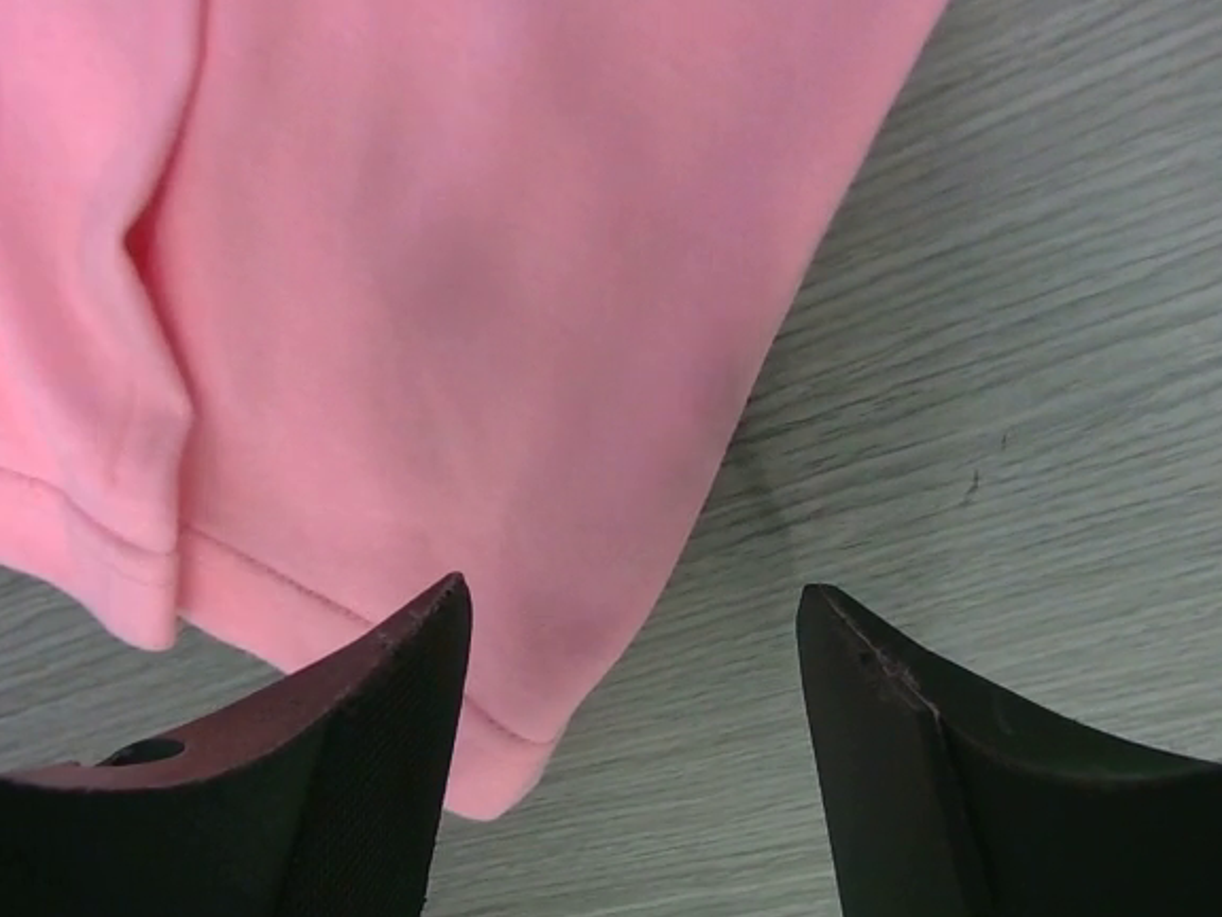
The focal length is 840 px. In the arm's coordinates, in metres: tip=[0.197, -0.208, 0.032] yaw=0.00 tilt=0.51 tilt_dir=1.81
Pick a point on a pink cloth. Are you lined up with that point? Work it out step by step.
Pink cloth: at (387, 285)
Spot straight below the gripper: (648, 568)
Offset right in the image ≈ -0.048 m
Offset up in the image ≈ 0.051 m
Image right, in the arm's axes = (cos(yaw), sin(yaw)) = (cos(0.00), sin(0.00)) = (1.000, 0.000)
Image up, in the arm's axes = (-sin(yaw), cos(yaw)) = (0.000, 1.000)
Move = offset right × image right + offset up × image up = -0.048 × (1.000, 0.000) + 0.051 × (0.000, 1.000) = (-0.048, 0.051) m
New position = tip + move = (0.197, -0.208) + (-0.048, 0.051) = (0.149, -0.157) m
Length of the move = √((-0.048)² + 0.051²) = 0.070 m
Lined up (within 0.02 m)? 0.070 ≥ 0.02, so no
